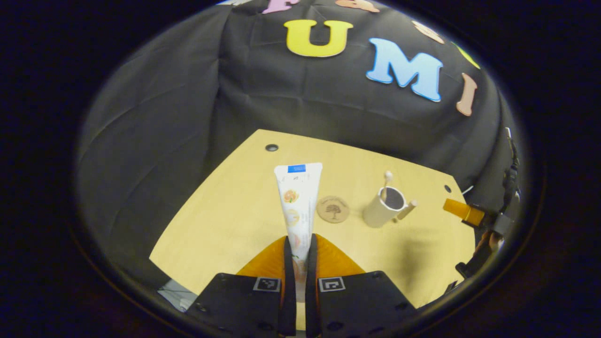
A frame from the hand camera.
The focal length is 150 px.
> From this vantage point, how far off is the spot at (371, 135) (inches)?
27.8
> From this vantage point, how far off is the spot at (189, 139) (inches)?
27.7
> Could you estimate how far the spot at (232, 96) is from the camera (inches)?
29.5
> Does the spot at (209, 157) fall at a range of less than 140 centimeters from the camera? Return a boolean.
True
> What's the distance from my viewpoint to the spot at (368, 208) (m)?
0.372
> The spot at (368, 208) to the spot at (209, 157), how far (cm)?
103.5
